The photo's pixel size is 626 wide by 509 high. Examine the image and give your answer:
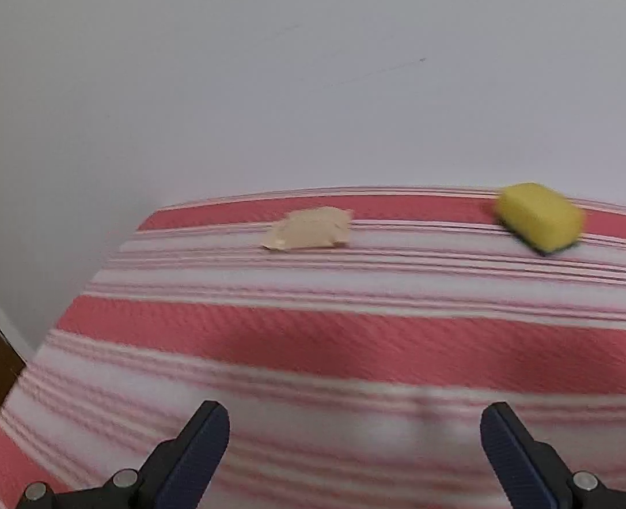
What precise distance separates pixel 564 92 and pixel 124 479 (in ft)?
1.390

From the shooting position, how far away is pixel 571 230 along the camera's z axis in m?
0.225

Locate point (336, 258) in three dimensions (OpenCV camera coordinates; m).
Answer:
(0.019, 0.003, 0.281)

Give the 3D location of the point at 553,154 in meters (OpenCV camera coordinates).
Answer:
(0.251, -0.119, 0.308)

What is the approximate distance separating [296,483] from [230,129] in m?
0.368

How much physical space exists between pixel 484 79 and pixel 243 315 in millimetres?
309

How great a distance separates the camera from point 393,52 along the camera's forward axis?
0.303m

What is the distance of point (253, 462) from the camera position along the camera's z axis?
15.4 cm

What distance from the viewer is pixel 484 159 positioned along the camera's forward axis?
33.8cm

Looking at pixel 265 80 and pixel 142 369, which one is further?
pixel 265 80

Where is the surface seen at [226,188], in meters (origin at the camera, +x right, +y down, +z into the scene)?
(-0.111, -0.086, 0.439)

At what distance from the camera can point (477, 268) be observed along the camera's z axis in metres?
0.239

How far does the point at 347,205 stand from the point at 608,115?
308mm

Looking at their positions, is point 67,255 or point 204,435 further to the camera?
point 67,255

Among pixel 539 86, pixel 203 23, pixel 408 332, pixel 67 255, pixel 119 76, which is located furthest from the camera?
pixel 67 255

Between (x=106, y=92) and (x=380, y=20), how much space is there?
14.10 inches

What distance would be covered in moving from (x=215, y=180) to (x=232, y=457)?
351 millimetres

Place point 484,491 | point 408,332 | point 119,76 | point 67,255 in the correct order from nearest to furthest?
point 484,491, point 408,332, point 119,76, point 67,255

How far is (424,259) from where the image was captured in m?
0.259

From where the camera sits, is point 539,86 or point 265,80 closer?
point 539,86

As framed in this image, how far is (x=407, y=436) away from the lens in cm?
15.0

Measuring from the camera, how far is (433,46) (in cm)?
28.8

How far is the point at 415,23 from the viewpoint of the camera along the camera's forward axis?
11.01 inches
